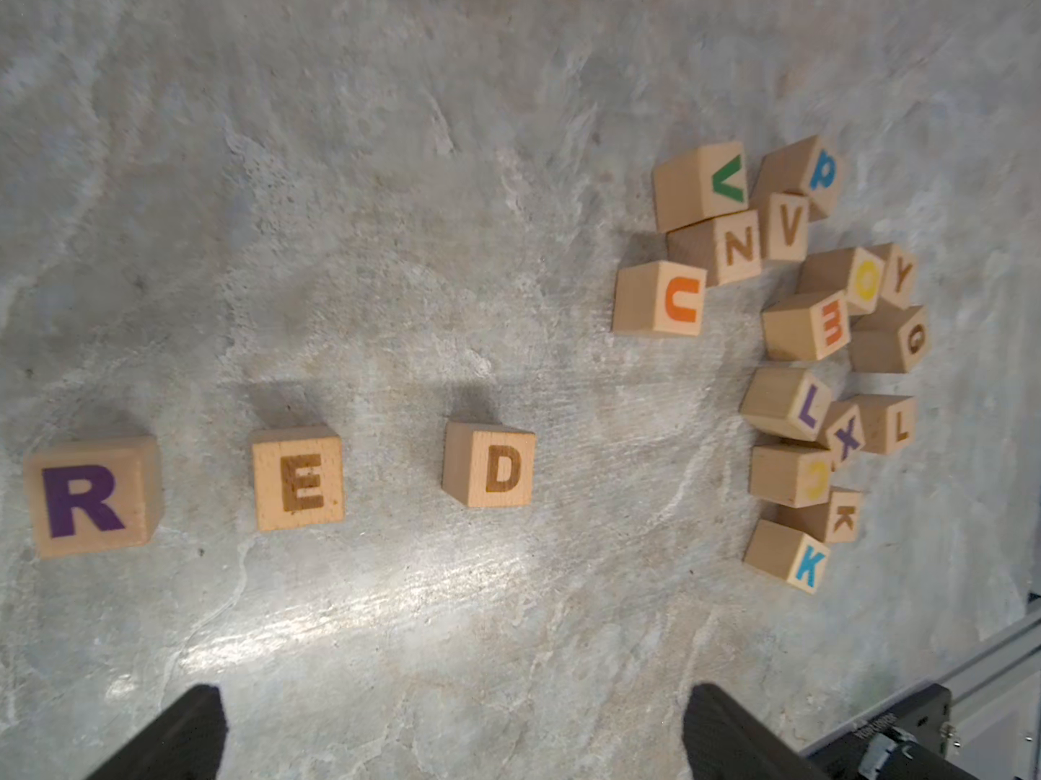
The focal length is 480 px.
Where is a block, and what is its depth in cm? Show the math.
Location: (94, 490)
Edge pixels: (88, 442), (103, 551)
Apparent size = sqrt((103 - 88)**2 + (551 - 442)**2) = 110 px
True size ~ 3.2 cm
Distance = focal length * true size / apparent size = 480 * 3.2 / 110 = 14.0 cm
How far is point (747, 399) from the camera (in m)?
0.289
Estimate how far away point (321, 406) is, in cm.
19.8
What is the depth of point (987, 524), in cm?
43.0
